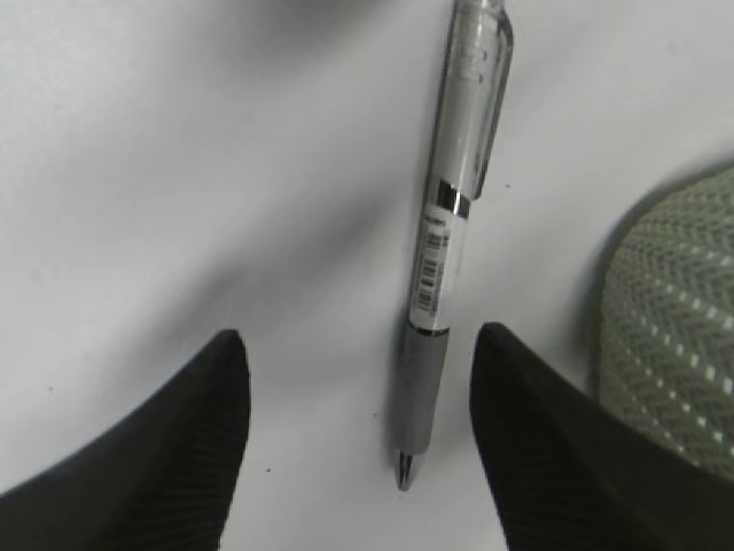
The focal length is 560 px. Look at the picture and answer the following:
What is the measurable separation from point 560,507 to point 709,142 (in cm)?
12.5

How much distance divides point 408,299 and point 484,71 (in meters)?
0.06

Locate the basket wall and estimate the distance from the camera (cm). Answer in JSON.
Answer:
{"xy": [676, 332], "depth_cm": 12.6}

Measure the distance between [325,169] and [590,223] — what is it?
0.08 m

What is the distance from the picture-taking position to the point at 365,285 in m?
0.15

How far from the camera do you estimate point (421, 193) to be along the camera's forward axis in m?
0.14

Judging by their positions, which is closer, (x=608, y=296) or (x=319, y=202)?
(x=319, y=202)

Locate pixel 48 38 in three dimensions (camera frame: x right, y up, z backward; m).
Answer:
(-0.063, 0.042, -0.111)

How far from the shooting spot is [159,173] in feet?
0.41

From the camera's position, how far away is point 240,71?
0.12 meters

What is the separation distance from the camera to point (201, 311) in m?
0.14

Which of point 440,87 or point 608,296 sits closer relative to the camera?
point 440,87

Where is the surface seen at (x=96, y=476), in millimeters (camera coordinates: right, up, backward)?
(-33, -27, -69)

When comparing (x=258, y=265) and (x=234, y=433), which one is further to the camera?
(x=258, y=265)

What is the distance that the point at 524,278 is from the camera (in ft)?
0.53

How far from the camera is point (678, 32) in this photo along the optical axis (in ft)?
0.47

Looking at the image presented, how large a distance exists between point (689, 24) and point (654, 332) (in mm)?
78

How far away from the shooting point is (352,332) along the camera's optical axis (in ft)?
0.49

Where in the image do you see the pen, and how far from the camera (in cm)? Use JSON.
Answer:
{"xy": [453, 231], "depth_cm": 14.2}
